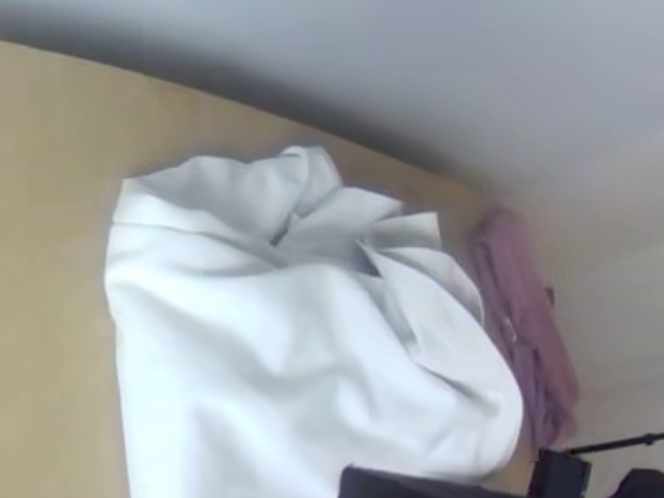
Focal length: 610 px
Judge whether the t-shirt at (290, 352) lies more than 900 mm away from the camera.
No.
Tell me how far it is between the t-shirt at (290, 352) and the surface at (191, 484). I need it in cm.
10.5 cm.
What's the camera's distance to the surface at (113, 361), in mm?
336 mm.
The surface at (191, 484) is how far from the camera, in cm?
32.4 cm.
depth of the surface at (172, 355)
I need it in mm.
342 mm.
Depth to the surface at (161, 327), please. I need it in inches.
13.6 in.
